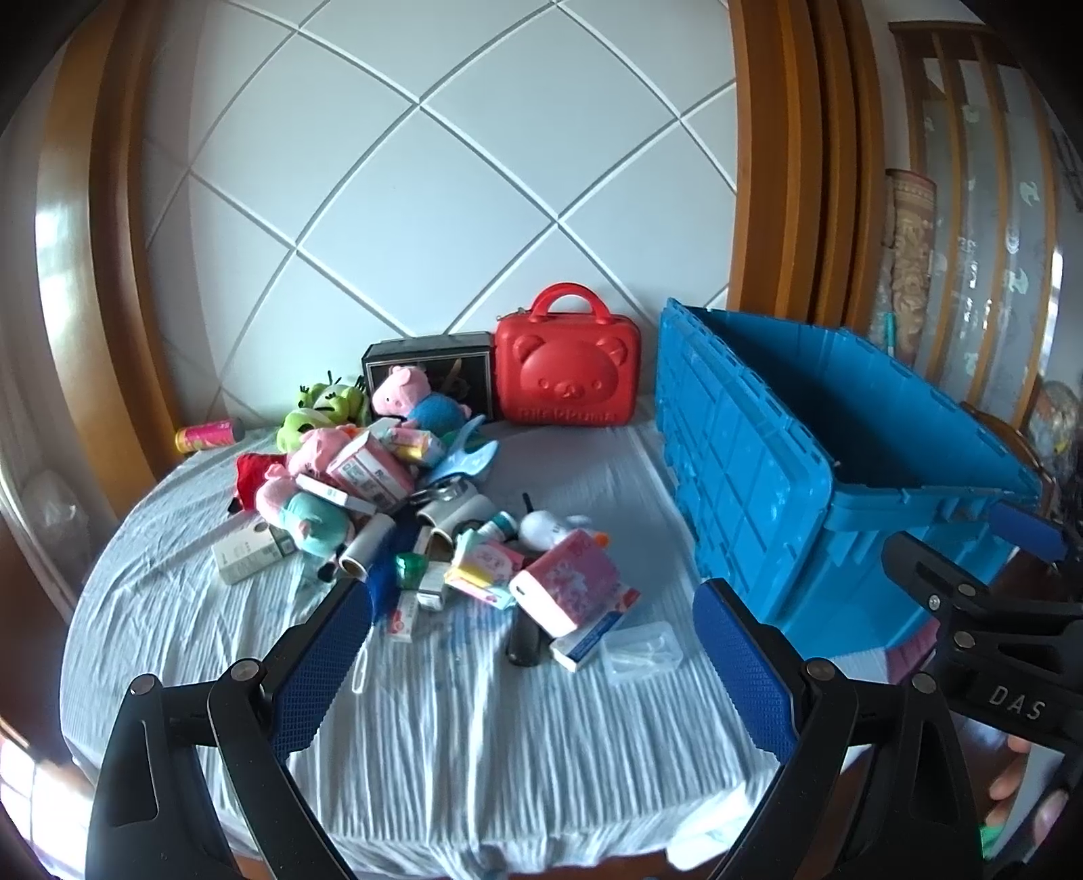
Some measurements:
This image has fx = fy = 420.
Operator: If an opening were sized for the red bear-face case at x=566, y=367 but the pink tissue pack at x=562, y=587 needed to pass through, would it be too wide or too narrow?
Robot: too wide
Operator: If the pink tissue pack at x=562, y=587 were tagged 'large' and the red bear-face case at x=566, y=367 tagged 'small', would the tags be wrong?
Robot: yes
